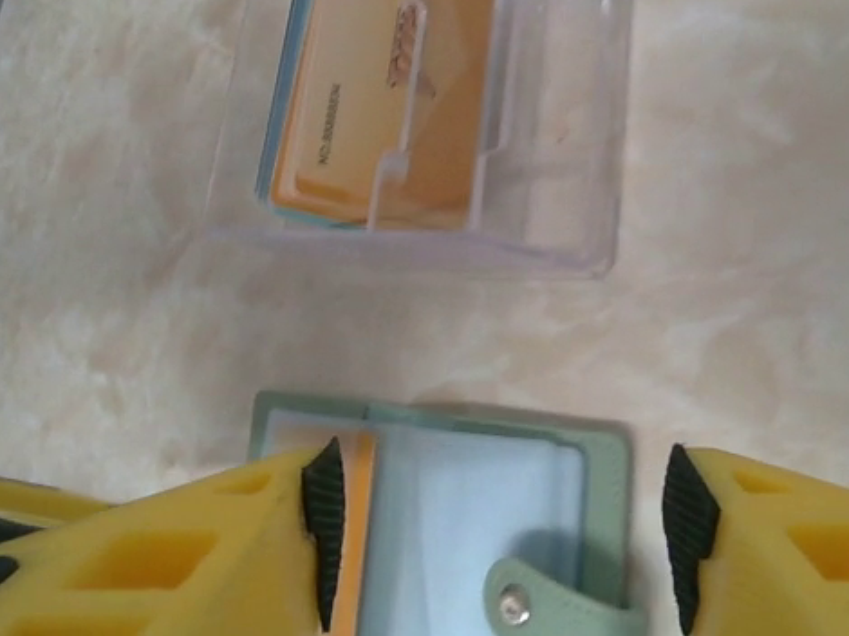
is the card holder at 598,470 left of the jaws
(yes/no)
No.
What is the depth gap between the gripper fingertips and the card holder at 598,470, along the approach direction only? Tell me briefly.
About 7.8 centimeters along the axis.
